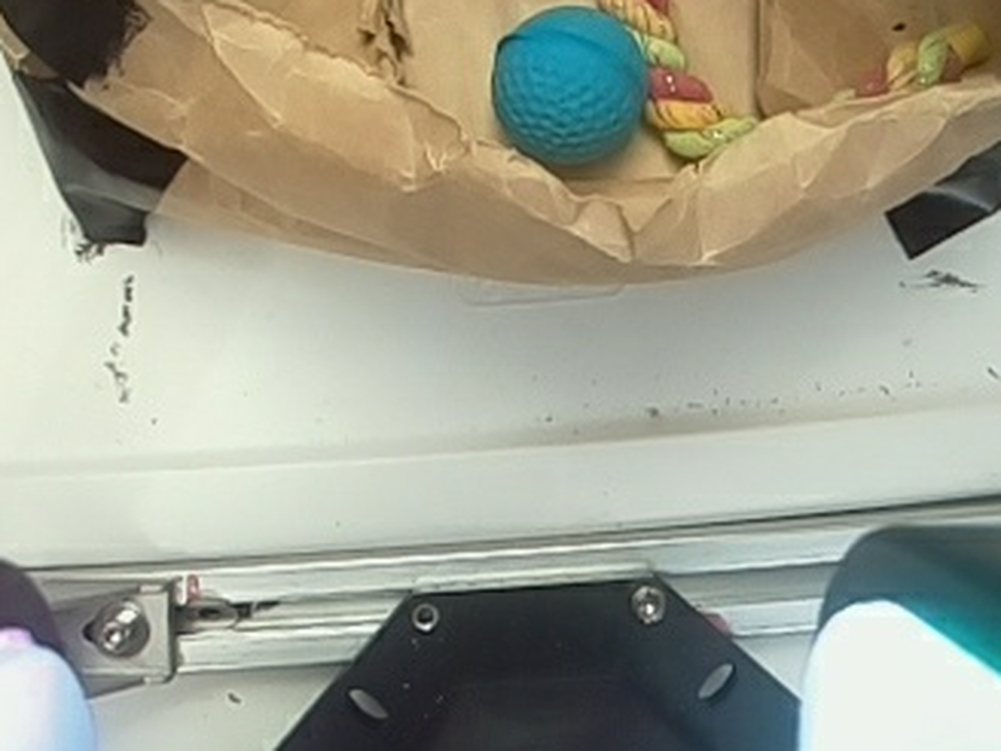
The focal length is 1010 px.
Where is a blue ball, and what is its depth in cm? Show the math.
Location: (569, 74)
Edges: (569, 7), (569, 166)
Size in the image = 166 - 7 = 159 px
Actual size ≈ 4.1 cm
Distance = focal length * actual size / size in the image = 1010 * 4.1 / 159 = 26.0 cm
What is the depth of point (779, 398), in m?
0.282
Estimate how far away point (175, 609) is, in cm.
28.1
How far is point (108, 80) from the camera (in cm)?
18.4
